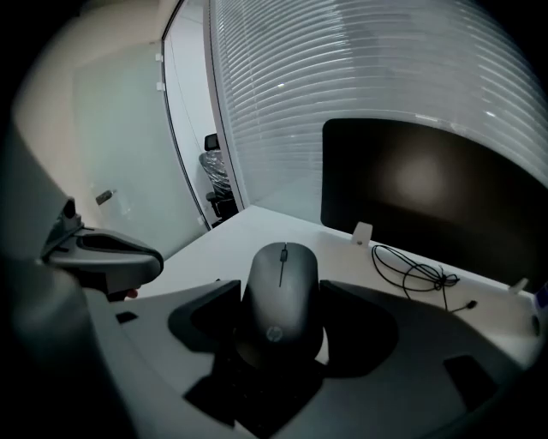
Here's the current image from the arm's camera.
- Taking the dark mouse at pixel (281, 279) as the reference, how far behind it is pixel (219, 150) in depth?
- Roughly 112.5 cm farther from the camera.
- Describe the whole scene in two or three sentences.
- A dark computer mouse with an HP logo is in front of the camera, near the black jaws of a gripper. Behind it, a black monitor and a coiled black cable are on a white desk. Glass panels with blinds and a frosted door are in the background, with a chair partly visible beyond the glass.
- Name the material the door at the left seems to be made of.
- Frosted glass
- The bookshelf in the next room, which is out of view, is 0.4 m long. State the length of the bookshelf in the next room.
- The bookshelf in the next room is 0.4 m long.
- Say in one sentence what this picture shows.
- It shows a wide-angle view from a gripper's camera of a computer mouse in front of a white desk with a monitor in an office.
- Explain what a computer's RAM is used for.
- RAM temporarily holds the data and programs that a computer is currently using.
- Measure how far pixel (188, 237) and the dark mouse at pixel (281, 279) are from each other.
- Roughly 150.9 cm.
